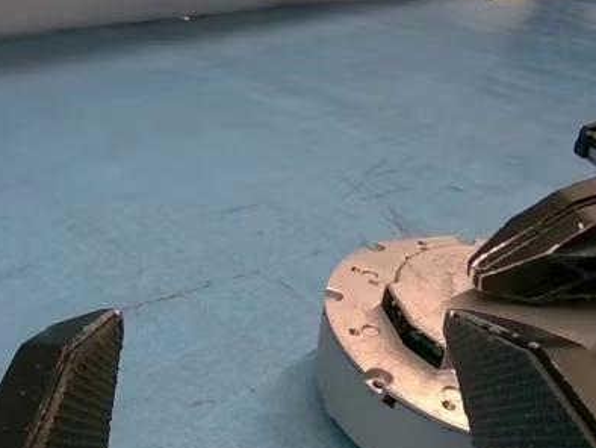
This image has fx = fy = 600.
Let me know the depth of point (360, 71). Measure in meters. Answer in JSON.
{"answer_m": 0.541}
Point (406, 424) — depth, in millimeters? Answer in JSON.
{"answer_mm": 150}
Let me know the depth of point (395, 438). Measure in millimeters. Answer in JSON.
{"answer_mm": 154}
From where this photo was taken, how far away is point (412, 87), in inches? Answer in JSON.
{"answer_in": 20.2}
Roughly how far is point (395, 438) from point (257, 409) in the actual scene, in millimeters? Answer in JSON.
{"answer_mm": 50}
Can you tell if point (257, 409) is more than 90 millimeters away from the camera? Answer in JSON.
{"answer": true}
